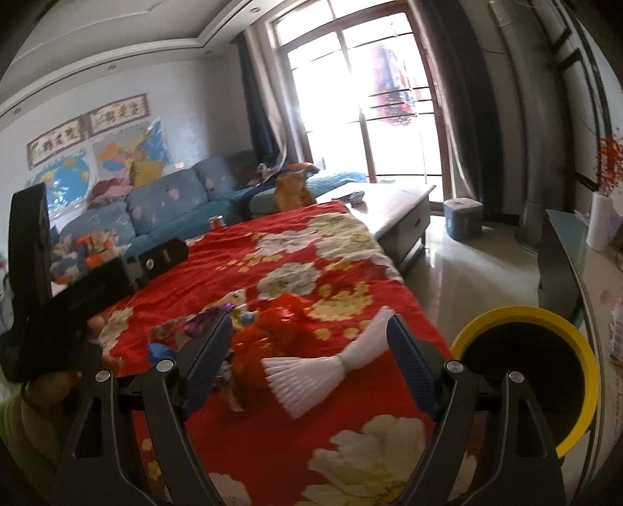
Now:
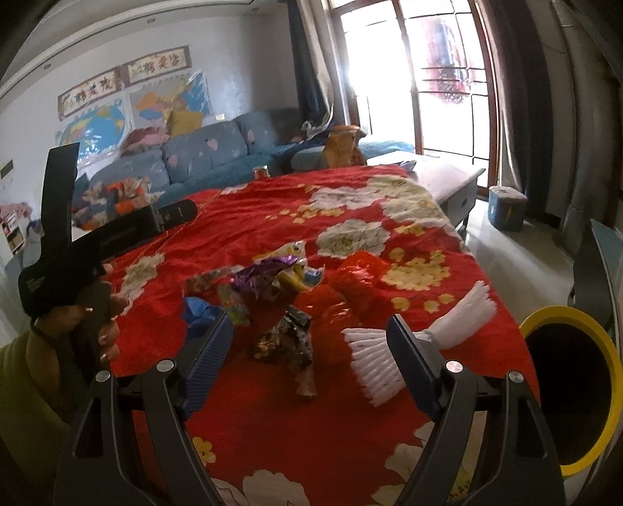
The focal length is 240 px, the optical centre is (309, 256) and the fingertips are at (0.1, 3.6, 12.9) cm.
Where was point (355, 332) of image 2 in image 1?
[271, 361]
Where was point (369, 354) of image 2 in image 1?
[281, 377]
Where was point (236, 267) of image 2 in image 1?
[190, 316]
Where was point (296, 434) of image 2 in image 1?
[234, 444]
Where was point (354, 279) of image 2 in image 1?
[275, 318]
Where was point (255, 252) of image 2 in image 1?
[206, 301]
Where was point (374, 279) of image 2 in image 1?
[294, 316]
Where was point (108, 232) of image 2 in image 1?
[89, 285]
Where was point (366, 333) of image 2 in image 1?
[282, 360]
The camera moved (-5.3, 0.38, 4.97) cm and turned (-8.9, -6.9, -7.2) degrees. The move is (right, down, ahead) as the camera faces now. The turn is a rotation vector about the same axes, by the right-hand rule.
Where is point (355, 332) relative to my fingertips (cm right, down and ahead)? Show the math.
Match in image 1: (271, 361)
Lens distortion: too large to triangulate
Depth by eye ≈ 16.8 cm
Right of the camera ≈ 3.4 cm
Down from the camera ≈ 5.6 cm
From the fingertips = (right, down, depth) − fingertips = (3.4, 5.6, 16.8) − (0.1, 3.6, 12.9) = (3.3, 2.0, 3.9) cm
Between the fingers? no
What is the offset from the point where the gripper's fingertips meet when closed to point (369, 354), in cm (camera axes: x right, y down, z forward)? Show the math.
Match in image 1: (281, 377)
Lens distortion: too large to triangulate
Depth by eye ≈ 15.3 cm
Right of the camera ≈ 4.1 cm
Down from the camera ≈ 6.8 cm
From the fingertips = (right, down, depth) − fingertips = (4.1, 6.8, 15.3) − (0.1, 3.6, 12.9) = (4.0, 3.2, 2.4) cm
Between the fingers? no
